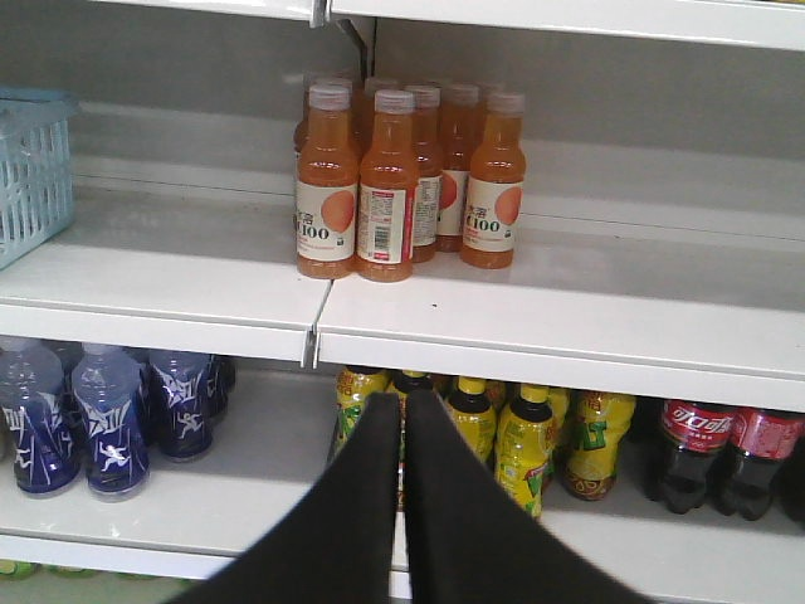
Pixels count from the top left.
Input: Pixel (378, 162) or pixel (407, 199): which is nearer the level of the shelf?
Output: pixel (407, 199)
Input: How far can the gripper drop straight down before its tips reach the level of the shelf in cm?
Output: 22.0 cm
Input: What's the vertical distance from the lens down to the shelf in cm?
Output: 30.0 cm
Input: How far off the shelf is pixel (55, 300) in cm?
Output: 0.0 cm
